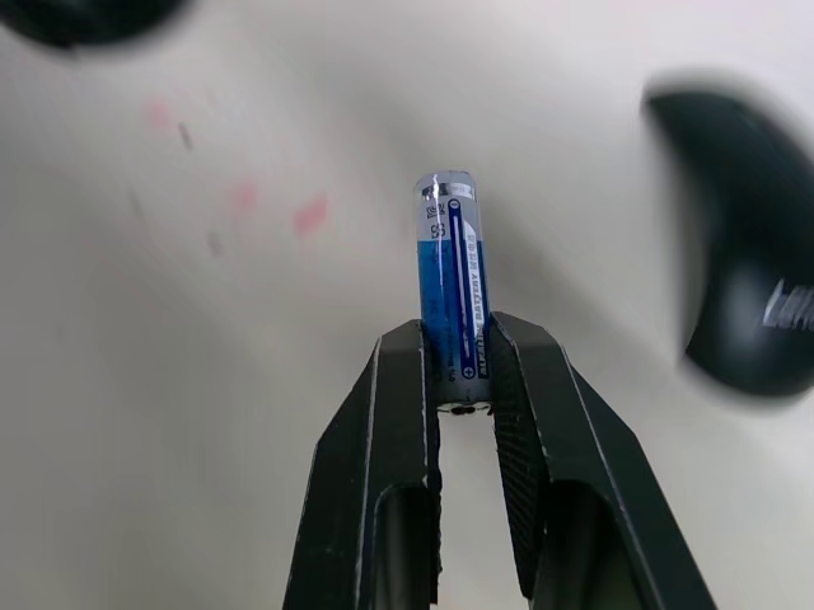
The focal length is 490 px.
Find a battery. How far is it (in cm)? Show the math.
Location: (450, 273)
Edge pixels: (420, 290), (485, 285)
Size in pixels = sqrt((485 - 420)^2 + (290 - 285)^2) = 65 px
Real size ≈ 1.3 cm
Depth = focal length * real size / size in pixels = 490 * 1.3 / 65 = 9.8 cm
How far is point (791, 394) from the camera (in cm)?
14.5
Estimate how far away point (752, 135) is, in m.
0.16
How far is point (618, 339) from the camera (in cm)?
14.8
